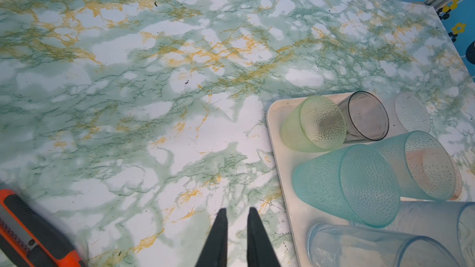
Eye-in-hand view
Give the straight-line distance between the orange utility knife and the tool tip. 237 millimeters
